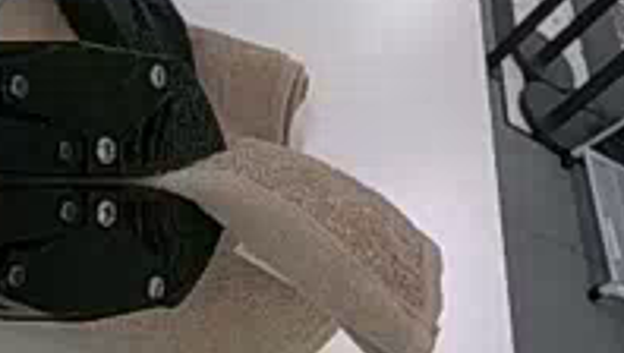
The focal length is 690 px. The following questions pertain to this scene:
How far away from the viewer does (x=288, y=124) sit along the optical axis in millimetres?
452

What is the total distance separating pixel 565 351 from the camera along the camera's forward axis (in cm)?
172.3

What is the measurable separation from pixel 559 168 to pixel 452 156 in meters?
1.791

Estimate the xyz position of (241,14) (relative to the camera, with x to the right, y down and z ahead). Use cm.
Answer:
(-4.8, -11.7, 51.3)

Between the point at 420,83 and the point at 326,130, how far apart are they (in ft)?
0.413

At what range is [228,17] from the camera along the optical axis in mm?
503

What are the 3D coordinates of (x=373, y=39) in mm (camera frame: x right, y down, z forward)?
(52, -114, 570)

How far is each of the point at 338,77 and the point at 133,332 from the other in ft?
0.837

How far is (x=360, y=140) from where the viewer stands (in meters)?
0.495

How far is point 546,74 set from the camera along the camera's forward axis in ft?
7.868

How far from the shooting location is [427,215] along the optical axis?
18.97 inches

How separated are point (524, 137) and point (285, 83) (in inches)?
74.00

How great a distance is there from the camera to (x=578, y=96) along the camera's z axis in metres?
2.139

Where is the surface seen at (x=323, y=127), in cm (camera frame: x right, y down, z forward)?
(0.9, -3.4, 48.4)

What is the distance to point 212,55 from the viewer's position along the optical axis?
448 mm

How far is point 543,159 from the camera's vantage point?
2.167 meters

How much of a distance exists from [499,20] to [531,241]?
1.032 m

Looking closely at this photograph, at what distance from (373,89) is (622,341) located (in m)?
1.659
